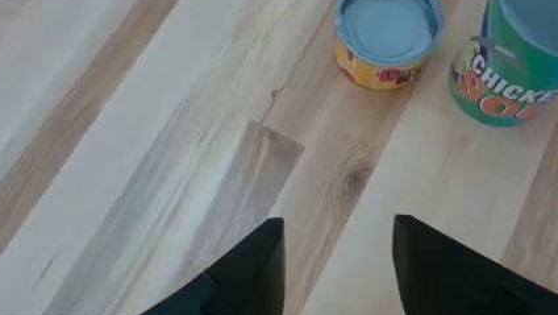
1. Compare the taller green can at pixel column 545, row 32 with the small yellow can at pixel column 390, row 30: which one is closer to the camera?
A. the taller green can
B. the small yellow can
A. the taller green can
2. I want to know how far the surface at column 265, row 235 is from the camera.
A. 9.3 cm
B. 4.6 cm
A. 9.3 cm
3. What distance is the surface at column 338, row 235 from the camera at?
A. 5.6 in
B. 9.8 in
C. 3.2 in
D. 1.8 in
B. 9.8 in
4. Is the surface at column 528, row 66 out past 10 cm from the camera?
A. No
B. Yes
B. Yes
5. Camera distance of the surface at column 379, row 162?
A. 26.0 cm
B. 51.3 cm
A. 26.0 cm
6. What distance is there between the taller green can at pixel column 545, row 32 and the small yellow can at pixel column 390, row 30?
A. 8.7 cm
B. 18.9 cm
A. 8.7 cm
